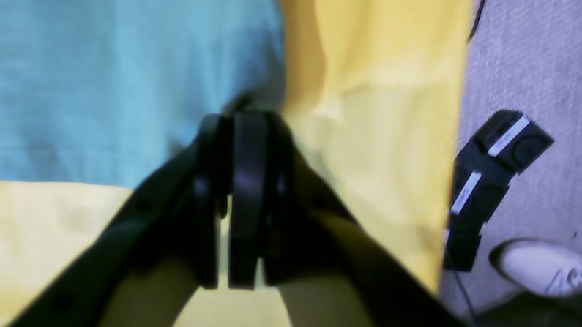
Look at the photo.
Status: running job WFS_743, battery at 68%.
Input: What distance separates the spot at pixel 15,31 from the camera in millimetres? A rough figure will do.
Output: Roughly 175 mm.
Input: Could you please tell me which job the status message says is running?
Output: WFS_743
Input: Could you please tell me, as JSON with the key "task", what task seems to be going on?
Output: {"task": "handling cloth, possibly folding or arranging it"}
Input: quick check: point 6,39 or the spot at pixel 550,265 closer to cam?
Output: Point 6,39.
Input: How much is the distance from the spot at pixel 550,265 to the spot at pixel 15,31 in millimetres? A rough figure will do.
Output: Roughly 1082 mm.
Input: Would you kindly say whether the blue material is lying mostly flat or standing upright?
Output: Lying mostly flat
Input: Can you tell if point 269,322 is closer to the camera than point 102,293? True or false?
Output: False.
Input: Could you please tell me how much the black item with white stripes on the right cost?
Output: I can't tell its price from the photo.
